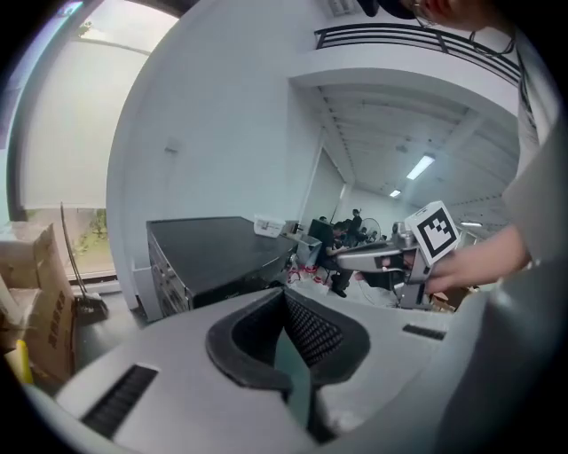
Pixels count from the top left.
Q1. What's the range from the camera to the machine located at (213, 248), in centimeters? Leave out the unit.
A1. 44.7

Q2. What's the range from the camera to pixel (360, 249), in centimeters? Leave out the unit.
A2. 21.5

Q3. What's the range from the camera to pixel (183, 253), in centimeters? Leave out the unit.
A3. 36.3

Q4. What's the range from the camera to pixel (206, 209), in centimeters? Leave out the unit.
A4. 101.2

